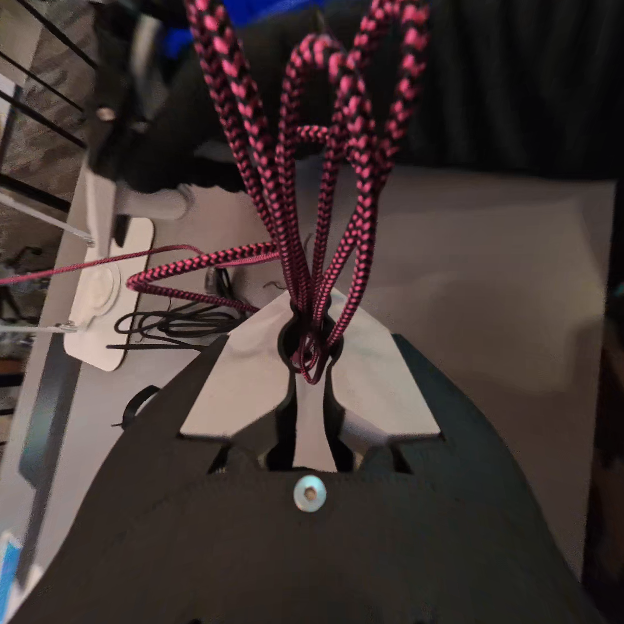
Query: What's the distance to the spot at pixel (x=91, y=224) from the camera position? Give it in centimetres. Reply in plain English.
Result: Relative to the camera, the spot at pixel (x=91, y=224) sits at a depth of 18.8 centimetres.
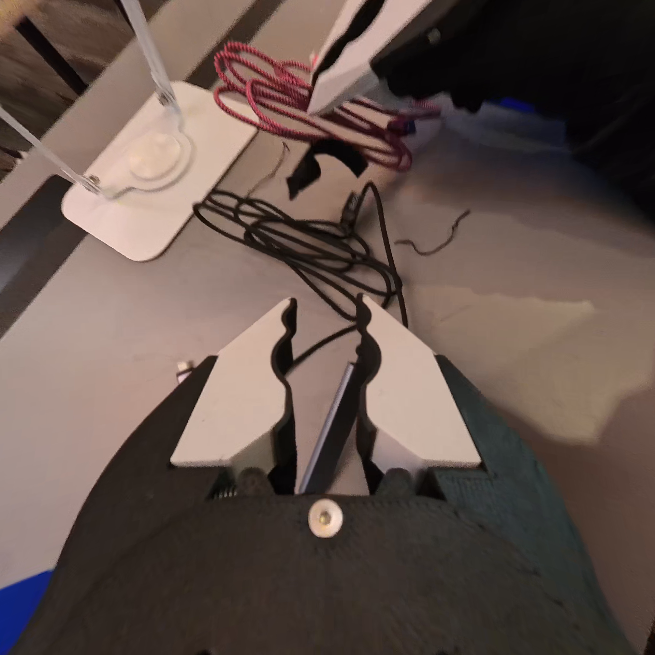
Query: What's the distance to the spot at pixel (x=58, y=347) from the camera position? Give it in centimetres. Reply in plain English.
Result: Relative to the camera, the spot at pixel (x=58, y=347) sits at a depth of 28.1 centimetres.
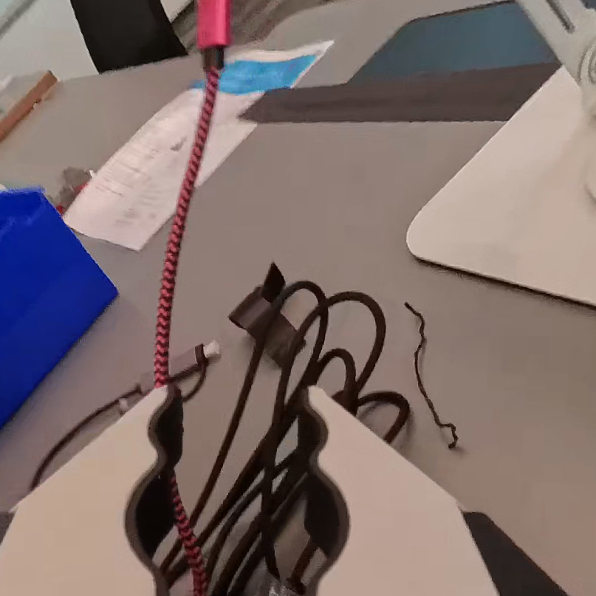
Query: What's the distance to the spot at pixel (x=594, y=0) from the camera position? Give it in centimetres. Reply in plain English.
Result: Relative to the camera, the spot at pixel (x=594, y=0) sits at a depth of 43.5 centimetres.
